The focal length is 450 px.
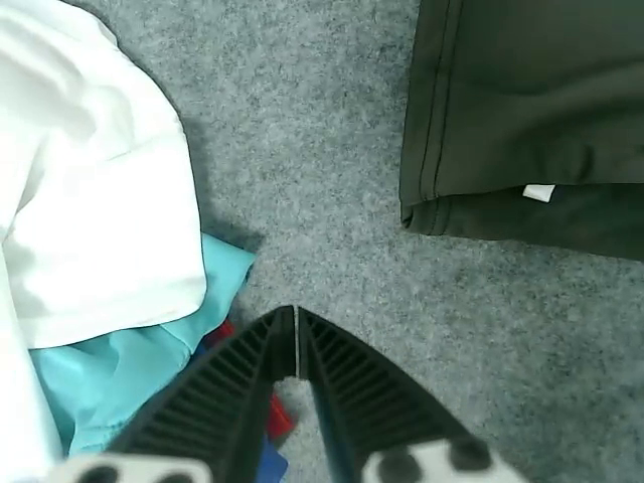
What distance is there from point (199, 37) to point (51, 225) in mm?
120

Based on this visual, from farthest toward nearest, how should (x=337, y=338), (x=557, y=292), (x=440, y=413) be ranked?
(x=557, y=292), (x=337, y=338), (x=440, y=413)

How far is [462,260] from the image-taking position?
0.795ft

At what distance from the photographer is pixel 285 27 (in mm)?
233

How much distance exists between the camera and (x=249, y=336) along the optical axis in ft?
0.390

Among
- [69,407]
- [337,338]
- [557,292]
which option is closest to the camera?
[337,338]

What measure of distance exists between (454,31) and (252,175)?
4.87 inches

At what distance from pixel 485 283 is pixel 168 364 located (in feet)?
0.540

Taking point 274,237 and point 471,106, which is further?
point 274,237

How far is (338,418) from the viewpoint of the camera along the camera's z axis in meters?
0.089

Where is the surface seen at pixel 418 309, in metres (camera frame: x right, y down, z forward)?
(0.053, 0.037, 0.248)

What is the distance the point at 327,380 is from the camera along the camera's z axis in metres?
0.101

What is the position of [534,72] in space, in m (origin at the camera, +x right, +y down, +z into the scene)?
(0.104, -0.083, 0.222)

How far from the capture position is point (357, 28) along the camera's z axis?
0.230m

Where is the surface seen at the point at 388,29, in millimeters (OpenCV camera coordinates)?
(34, -107, 229)

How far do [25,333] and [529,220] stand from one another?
0.819ft

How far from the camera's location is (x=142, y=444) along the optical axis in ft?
0.263

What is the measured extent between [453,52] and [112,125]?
17.2 centimetres

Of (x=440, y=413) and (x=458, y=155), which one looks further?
(x=458, y=155)

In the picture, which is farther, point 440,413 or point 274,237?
point 274,237

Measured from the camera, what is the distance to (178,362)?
20.6cm

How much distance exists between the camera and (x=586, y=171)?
0.731ft

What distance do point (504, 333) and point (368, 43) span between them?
6.62 inches
